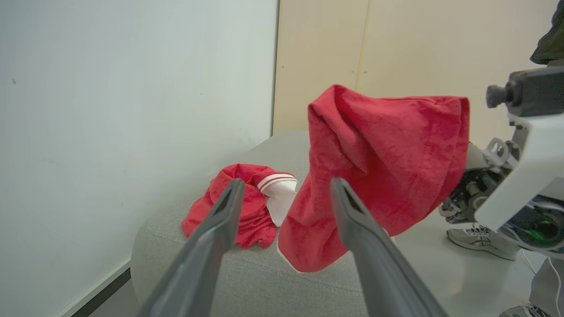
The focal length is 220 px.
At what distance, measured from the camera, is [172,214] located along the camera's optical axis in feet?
1.488

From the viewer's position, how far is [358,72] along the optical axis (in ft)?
4.708

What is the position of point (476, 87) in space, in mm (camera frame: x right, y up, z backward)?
(1243, 524, -1318)

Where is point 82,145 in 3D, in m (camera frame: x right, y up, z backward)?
(-0.471, 0.055, -0.485)

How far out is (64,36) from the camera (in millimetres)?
408

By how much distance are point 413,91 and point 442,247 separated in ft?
3.330

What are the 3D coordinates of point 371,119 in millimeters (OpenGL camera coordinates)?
(59, 33, -140)

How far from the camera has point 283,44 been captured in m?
1.454

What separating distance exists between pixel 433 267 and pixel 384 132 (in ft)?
3.093

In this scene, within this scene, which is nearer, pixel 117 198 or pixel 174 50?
pixel 117 198

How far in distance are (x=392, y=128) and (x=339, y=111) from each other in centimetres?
3.6

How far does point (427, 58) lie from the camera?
4.350 feet

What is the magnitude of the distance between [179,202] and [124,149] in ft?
0.876

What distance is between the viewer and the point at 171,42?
0.666 metres

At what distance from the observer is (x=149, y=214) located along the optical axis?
71.9 cm

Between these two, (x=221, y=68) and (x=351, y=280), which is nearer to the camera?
(x=351, y=280)

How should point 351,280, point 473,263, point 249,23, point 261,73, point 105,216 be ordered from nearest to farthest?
point 351,280
point 105,216
point 473,263
point 249,23
point 261,73

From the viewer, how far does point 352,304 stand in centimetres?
32.7

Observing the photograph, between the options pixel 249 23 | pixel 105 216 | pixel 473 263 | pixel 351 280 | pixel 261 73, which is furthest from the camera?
pixel 261 73

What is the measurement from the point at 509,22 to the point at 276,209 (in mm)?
1792

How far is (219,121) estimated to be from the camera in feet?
3.314

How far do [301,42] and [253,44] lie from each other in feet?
1.356

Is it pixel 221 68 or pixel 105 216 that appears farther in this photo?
pixel 221 68
